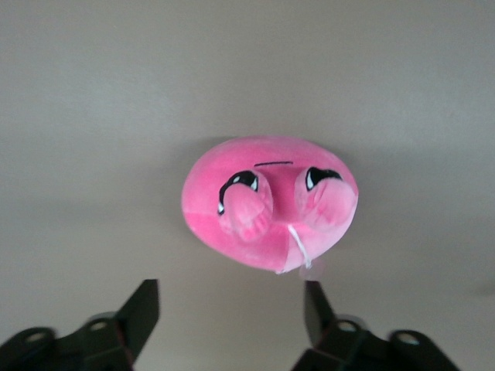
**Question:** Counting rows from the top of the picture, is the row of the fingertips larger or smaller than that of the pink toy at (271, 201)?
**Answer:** larger

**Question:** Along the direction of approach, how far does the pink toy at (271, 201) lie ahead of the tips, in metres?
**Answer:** 0.071

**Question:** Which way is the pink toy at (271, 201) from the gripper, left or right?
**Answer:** right

